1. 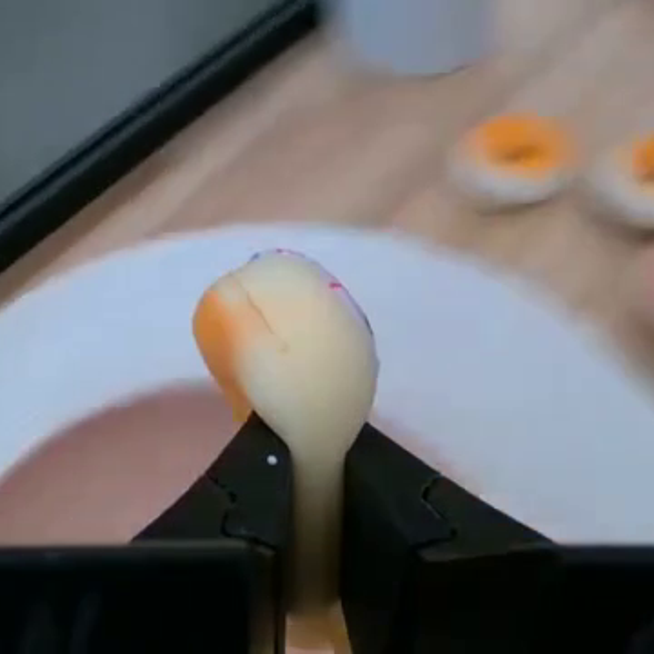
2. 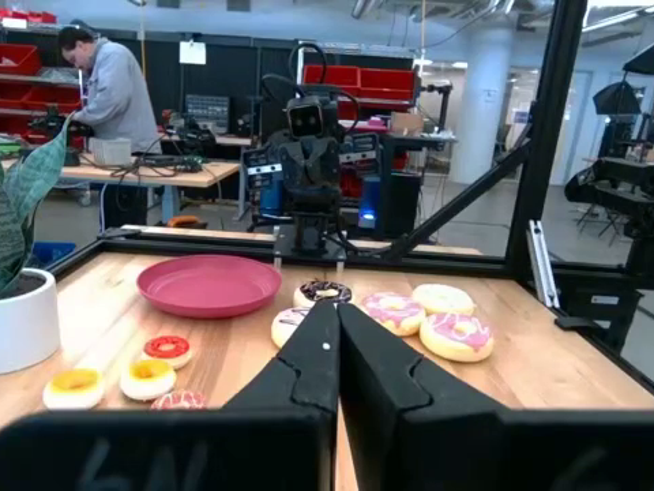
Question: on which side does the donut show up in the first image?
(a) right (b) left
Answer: (a)

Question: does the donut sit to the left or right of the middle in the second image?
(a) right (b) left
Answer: (a)

